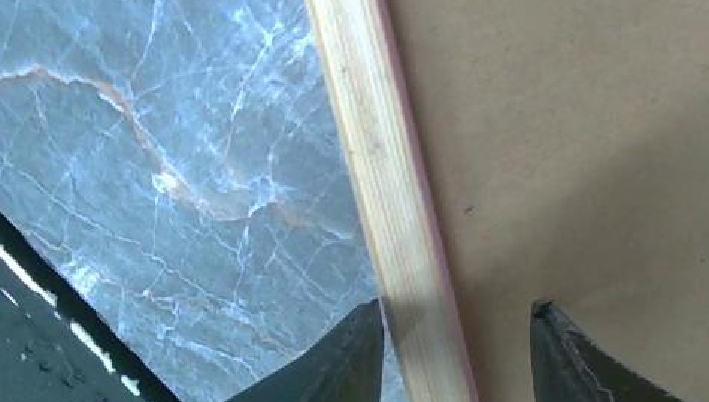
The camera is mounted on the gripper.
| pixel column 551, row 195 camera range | 14.7 centimeters |
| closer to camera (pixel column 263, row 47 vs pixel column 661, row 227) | pixel column 661, row 227 |
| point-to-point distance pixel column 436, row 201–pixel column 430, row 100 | 2.3 centimeters |
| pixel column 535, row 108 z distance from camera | 14.4 centimeters |
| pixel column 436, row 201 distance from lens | 15.3 centimeters |
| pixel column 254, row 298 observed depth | 17.9 centimeters |
